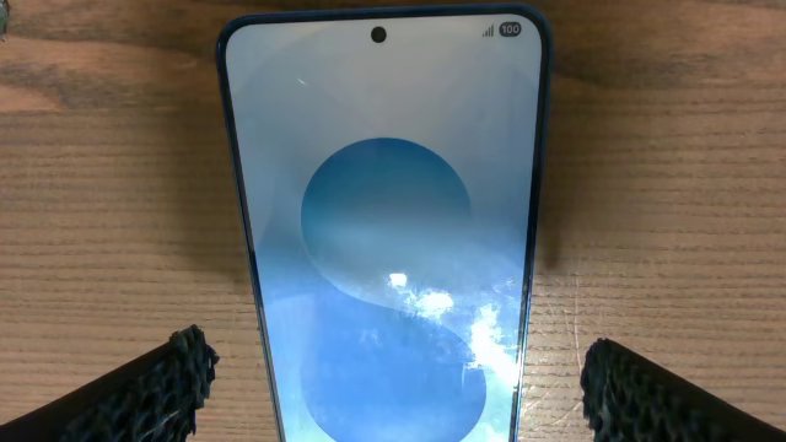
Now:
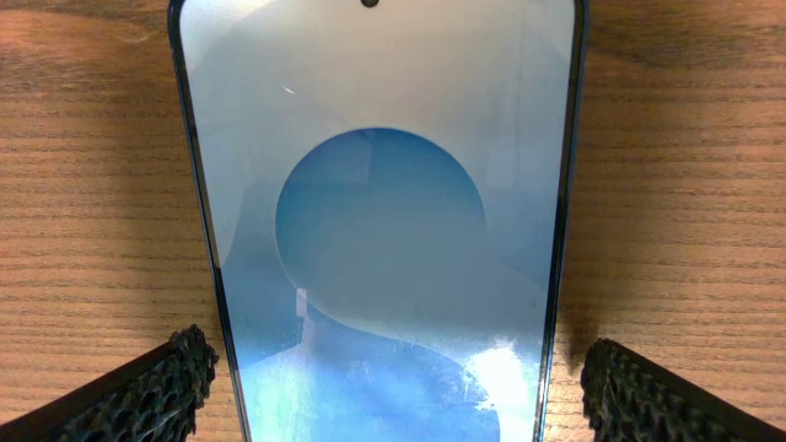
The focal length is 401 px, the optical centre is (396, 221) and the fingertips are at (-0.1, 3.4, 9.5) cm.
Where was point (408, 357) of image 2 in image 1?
[409, 325]
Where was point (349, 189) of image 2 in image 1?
[361, 187]
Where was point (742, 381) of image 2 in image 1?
[688, 346]
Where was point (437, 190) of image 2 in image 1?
[432, 189]
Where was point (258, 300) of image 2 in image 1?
[286, 279]
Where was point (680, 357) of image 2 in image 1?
[637, 326]
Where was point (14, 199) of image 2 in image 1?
[80, 195]
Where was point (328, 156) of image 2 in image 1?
[345, 160]
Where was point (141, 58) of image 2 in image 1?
[190, 80]
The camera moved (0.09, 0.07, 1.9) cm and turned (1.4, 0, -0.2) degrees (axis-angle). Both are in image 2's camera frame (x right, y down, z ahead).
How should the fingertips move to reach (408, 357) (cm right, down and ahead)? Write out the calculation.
Match in image 1: (409, 325)
Lens distortion: small
With the camera's turn undone = (409, 325) rotated by (-1.4, 0, 0.2) degrees = (409, 336)
Parallax in y = 336 − 357 = -21 px
Pixels from centre = 336 − 221 = 115 px
Depth = (focal length × move down − pixels from centre × move ahead) / parallax = (401 × 0.07 − 115 × 1.9) / (-21) = (28.07 − 218.5) / (-21) = -190.43 / (-21) = 9.1 cm
Right of the camera = (x − centre x) × depth / focal length = (408 − 396) × 9.1 / 401 = 0.3 cm
Down from the camera = (y − centre y) × depth / focal length = (357 − 221) × 9.1 / 401 = 3.1 cm
From the fingertips = (right, down, depth) − fingertips = (0.3, 3.1, 9.1) − (-0.1, 3.4, 9.5) = (0.4, -0.3, -0.4) cm
Between the fingers? yes
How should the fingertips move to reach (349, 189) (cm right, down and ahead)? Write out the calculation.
Match in image 1: (361, 187)
Lens distortion: small
With the camera's turn undone = (361, 187) rotated by (-1.4, 0, 0.2) degrees = (361, 197)
Parallax in x = 361 − 349 = 12 px
Pixels from centre = 361 − 396 = -35 px
Depth = (focal length × move right − pixels from centre × move ahead) / parallax = (401 × 0.09 − (-35) × 1.9) / 12 = (36.09 − (-66.5)) / 12 = 102.59 / 12 = 8.5 cm
Right of the camera = (x − centre x) × depth / focal length = (349 − 396) × 8.5 / 401 = -1.0 cm
Down from the camera = (y − centre y) × depth / focal length = (189 − 221) × 8.5 / 401 = -0.7 cm
From the fingertips = (right, down, depth) − fingertips = (-1.0, -0.7, 8.5) − (-0.1, 3.4, 9.5) = (-0.9, -4.1, -1.0) cm
Between the fingers? no
